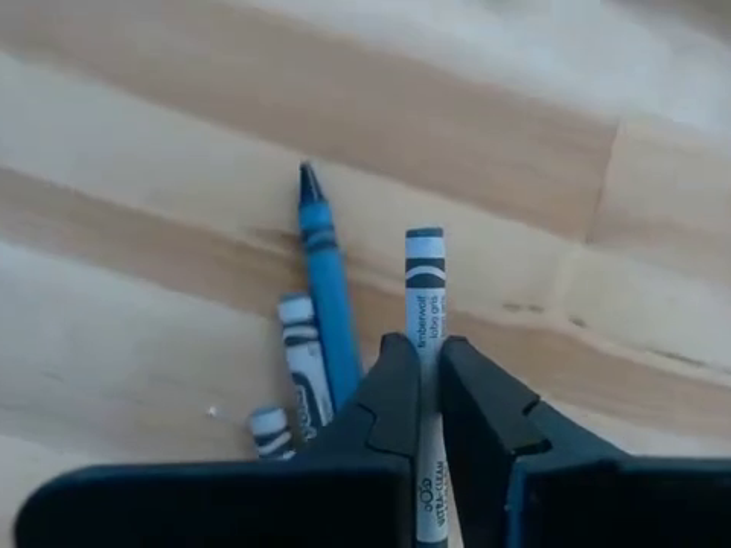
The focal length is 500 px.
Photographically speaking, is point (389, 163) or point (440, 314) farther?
point (389, 163)

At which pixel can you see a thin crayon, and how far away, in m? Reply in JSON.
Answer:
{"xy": [424, 329], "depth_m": 0.103}

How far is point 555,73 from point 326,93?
2.57 inches

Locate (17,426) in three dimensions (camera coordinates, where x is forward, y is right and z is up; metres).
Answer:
(0.121, -0.083, -0.037)

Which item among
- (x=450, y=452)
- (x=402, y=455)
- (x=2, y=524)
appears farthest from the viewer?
(x=2, y=524)

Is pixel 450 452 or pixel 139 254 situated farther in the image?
pixel 139 254

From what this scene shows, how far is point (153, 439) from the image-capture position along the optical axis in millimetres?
124

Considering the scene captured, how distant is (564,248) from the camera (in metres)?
0.136

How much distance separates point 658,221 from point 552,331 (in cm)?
4.6

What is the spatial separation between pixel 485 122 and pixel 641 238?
56 mm

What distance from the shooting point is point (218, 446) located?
125mm

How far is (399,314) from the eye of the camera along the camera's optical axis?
0.130 metres

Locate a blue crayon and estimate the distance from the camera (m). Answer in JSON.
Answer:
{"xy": [325, 297], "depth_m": 0.122}

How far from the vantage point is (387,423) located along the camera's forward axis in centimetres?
6.7

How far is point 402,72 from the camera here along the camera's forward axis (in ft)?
0.439

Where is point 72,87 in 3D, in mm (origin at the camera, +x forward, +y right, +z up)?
(126, -73, 47)

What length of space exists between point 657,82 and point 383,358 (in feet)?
0.394

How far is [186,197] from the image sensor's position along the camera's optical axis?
0.127 meters

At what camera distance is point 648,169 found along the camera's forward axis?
0.139 metres
